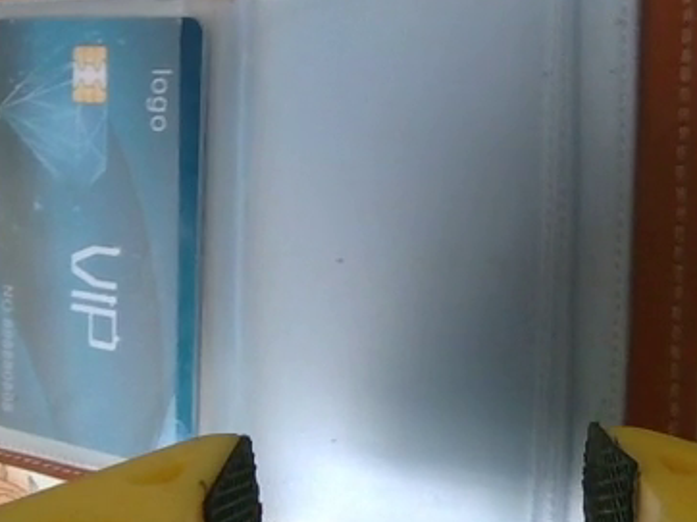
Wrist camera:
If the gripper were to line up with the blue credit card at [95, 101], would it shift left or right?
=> left
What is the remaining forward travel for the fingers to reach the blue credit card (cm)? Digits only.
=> 6.8
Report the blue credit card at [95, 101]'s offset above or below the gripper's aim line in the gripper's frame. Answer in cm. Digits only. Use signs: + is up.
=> 2.4
